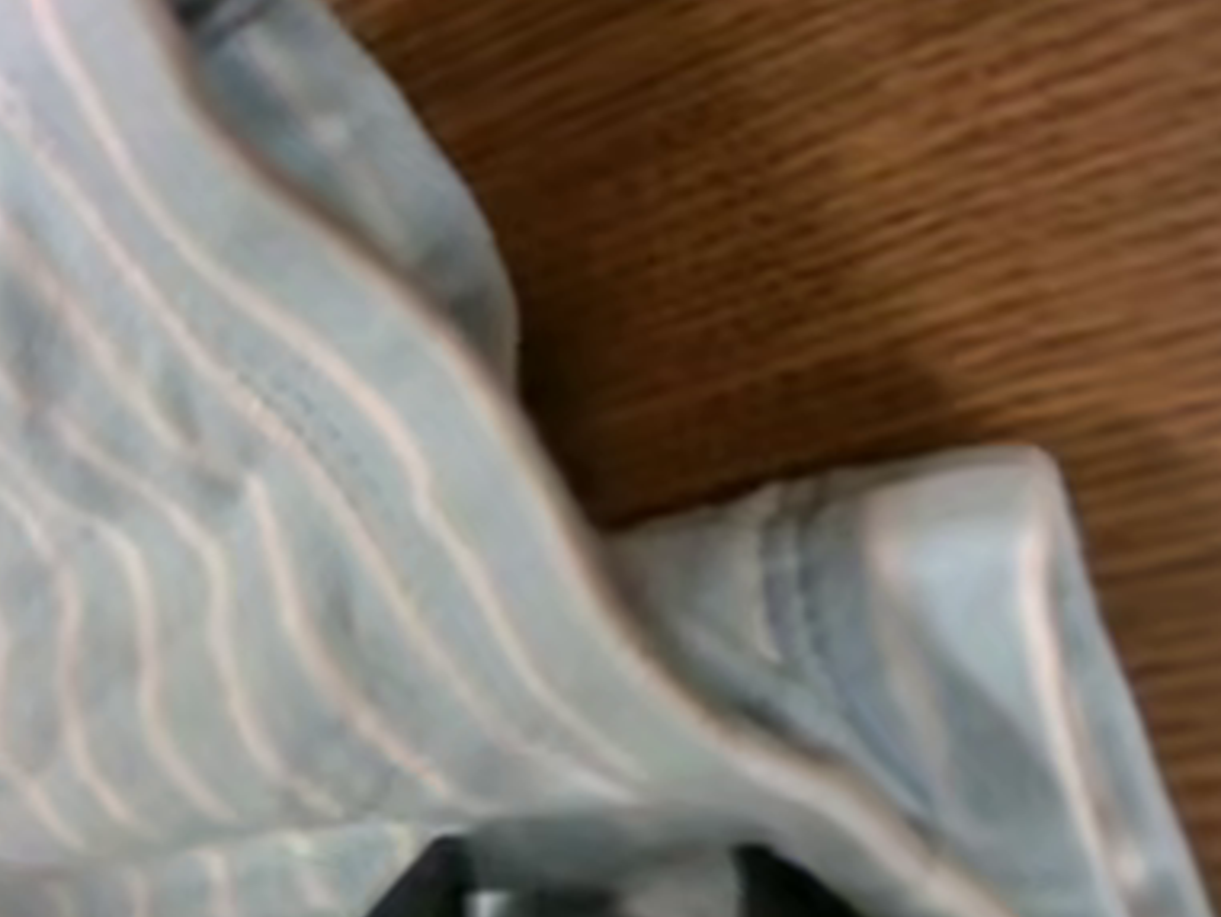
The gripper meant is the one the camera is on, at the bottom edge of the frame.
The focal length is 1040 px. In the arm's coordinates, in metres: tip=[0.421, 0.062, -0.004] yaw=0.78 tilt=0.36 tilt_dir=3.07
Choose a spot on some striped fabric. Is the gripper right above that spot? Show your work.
Striped fabric: pixel (139, 617)
Spot straight below the gripper: (635, 888)
Error right in the picture ≈ -0.051 m
Error up in the picture ≈ 0.022 m
Picture right, in the arm's axes = (cos(yaw), sin(yaw)) = (cos(0.78), sin(0.78)) = (0.711, 0.703)
Picture up, in the arm's axes = (-sin(yaw), cos(yaw)) = (-0.703, 0.711)
Move = error right × picture right + error up × picture up = -0.051 × (0.711, 0.703) + 0.022 × (-0.703, 0.711) = (-0.052, -0.020) m
New position = tip + move = (0.421, 0.062) + (-0.052, -0.020) = (0.369, 0.042) m
Distance to move = √((-0.052)² + (-0.020)²) = 0.056 m
Lined up (within 0.02 m)? 0.056 ≥ 0.02, so no
